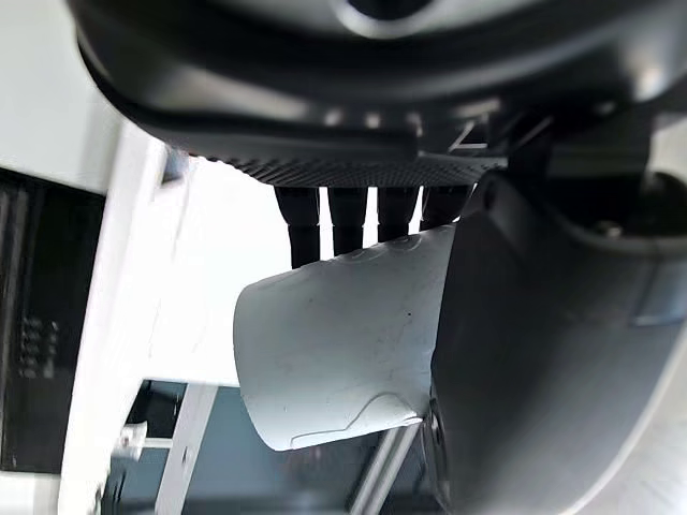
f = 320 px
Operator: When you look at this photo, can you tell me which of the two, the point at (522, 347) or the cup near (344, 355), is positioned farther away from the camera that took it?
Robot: the cup near (344, 355)
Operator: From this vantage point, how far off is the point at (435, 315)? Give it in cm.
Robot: 8.2 cm
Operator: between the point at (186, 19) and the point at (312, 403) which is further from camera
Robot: the point at (312, 403)
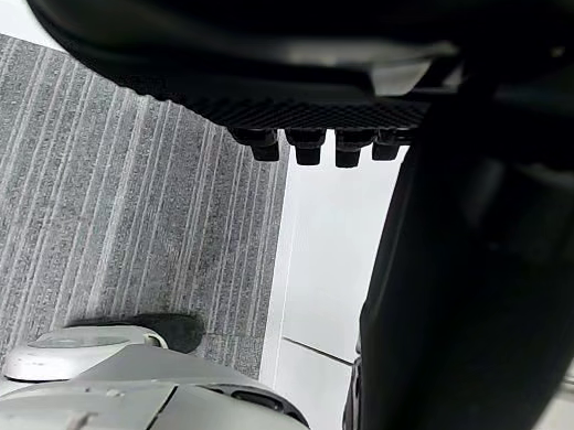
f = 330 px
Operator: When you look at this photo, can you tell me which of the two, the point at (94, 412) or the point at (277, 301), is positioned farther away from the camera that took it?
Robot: the point at (277, 301)
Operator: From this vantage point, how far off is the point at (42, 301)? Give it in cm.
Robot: 55.2 cm
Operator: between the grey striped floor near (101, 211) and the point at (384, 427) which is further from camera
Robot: the grey striped floor near (101, 211)
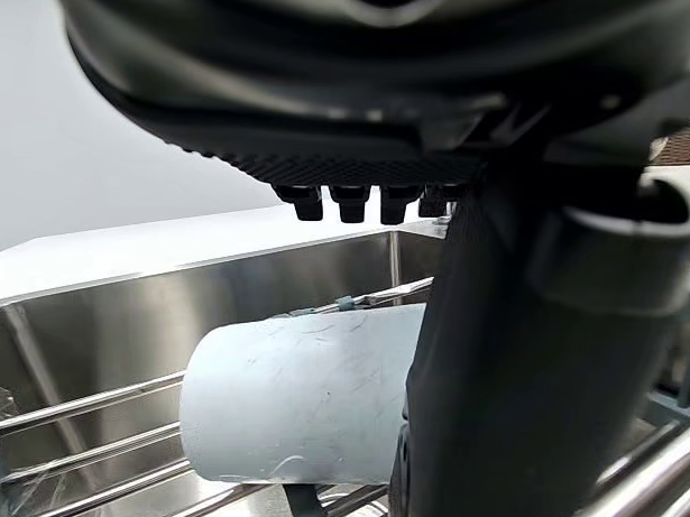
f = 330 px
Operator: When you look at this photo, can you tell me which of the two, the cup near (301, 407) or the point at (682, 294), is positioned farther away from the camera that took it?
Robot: the cup near (301, 407)
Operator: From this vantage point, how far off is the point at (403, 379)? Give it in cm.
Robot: 11.5 cm
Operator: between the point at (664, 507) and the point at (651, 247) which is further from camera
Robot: the point at (664, 507)
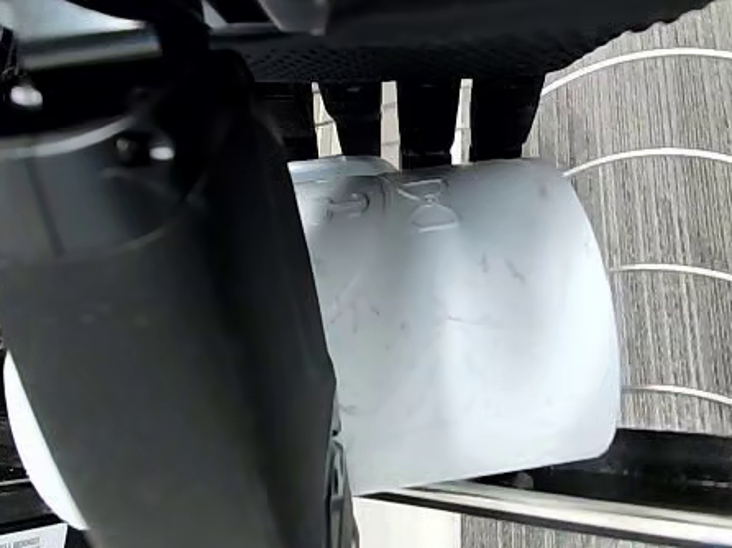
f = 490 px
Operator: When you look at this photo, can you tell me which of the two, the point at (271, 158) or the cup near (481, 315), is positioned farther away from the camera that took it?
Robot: the cup near (481, 315)
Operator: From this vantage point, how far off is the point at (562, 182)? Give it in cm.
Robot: 10.3 cm
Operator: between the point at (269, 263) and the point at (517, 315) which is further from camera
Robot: the point at (517, 315)
